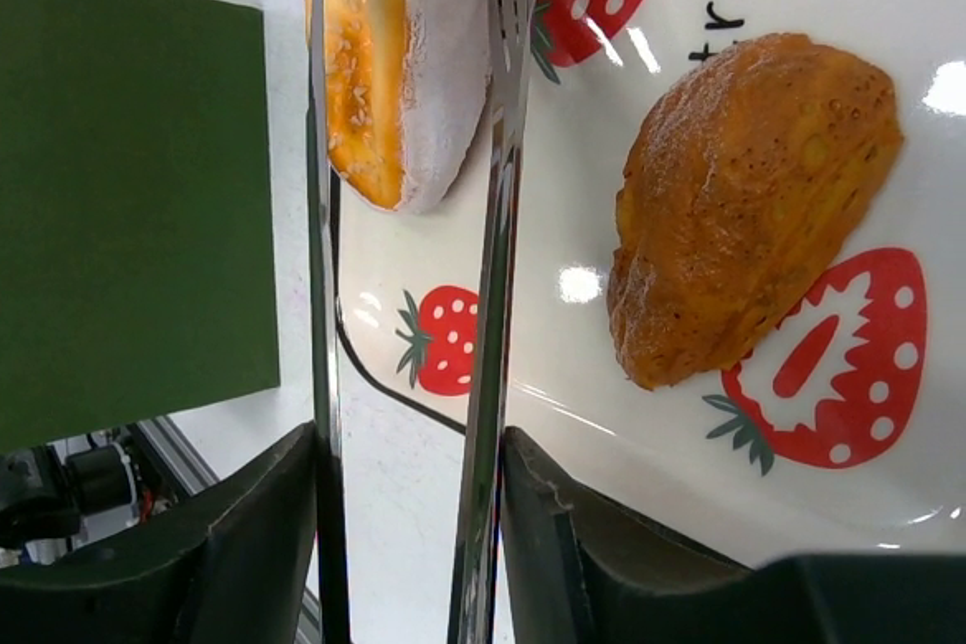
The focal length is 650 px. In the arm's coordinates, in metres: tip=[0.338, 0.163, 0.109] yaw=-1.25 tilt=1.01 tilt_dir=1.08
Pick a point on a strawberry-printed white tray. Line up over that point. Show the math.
Strawberry-printed white tray: at (821, 446)
Where the gripper would land: (629, 376)
Gap right in the image ≈ 0.059 m
Gap up in the image ≈ -0.008 m
Image right, in the arm's axes = (cos(yaw), sin(yaw)) = (cos(-1.25), sin(-1.25)) = (0.315, -0.949)
Image up, in the arm's axes = (-sin(yaw), cos(yaw)) = (0.949, 0.315)
Move = gap right * image right + gap up * image up = 0.059 * (0.315, -0.949) + (-0.008) * (0.949, 0.315) = (0.011, -0.059) m
Target = tip + move = (0.338, 0.163) + (0.011, -0.059) = (0.349, 0.104) m
Length of the move = sqrt(0.011^2 + (-0.059)^2) = 0.060 m
Lined up already (within 0.02 m)? 0.060 >= 0.02, so no
